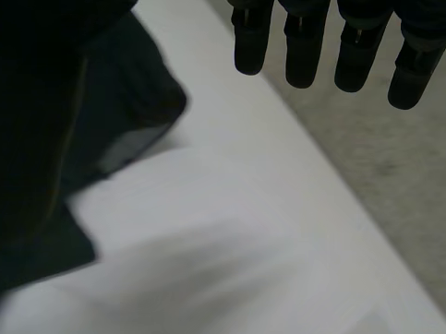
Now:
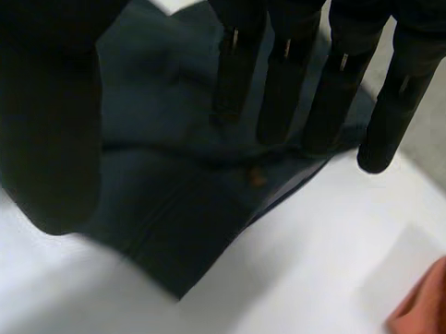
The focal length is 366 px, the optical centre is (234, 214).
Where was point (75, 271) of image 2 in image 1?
[36, 311]
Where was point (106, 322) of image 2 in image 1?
out of view
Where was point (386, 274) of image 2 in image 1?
out of view
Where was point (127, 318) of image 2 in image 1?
out of view
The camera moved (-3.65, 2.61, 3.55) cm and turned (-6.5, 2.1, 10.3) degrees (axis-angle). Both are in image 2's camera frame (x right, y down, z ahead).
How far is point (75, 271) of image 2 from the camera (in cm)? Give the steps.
Same point in image 1: (36, 311)
Lens distortion: small
Without the rotation = (36, 311) rotated by (6.5, -2.1, -10.3) degrees = (41, 304)
Disparity in x = 41 − 75 = -34 px
Pixels from centre = 41 − 234 = -193 px
Depth = (focal length × move right − pixels from centre × move ahead) ÷ disparity = (366 × (-3.65) − (-193) × 3.55) ÷ (-34) = (-1335.9 − (-685.15)) ÷ (-34) = -650.75 ÷ (-34) = 19.1 cm
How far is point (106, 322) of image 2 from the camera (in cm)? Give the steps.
Same point in image 1: out of view, so can't triangulate
Estimated depth ≈ 17.7 cm
